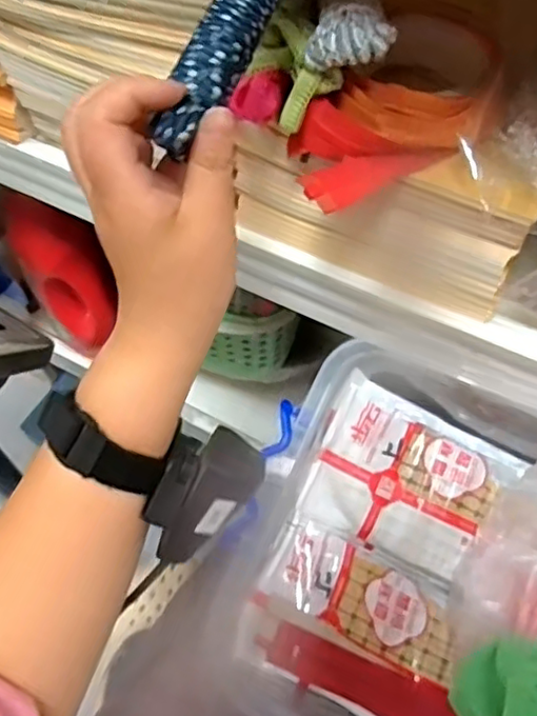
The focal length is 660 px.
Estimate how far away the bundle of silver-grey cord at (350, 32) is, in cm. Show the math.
Edges: (309, 37), (396, 37)
Real size ≈ 4.6 cm
Size in the image = 396 - 309 = 87 px
Distance = focal length * real size / size in the image = 660 * 4.6 / 87 = 34.9 cm
